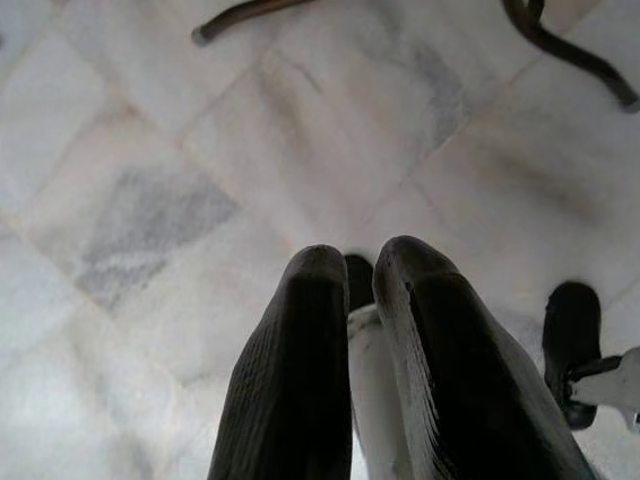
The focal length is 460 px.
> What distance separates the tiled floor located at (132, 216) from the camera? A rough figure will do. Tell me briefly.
Roughly 681 mm.
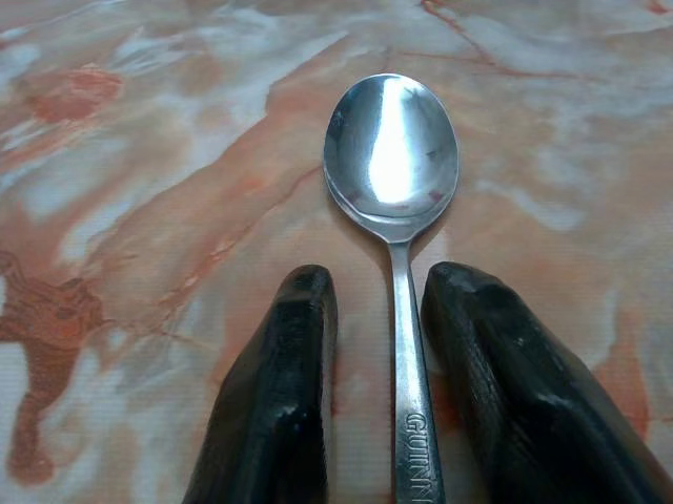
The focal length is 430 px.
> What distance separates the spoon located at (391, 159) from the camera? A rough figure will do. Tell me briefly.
Roughly 130 mm.
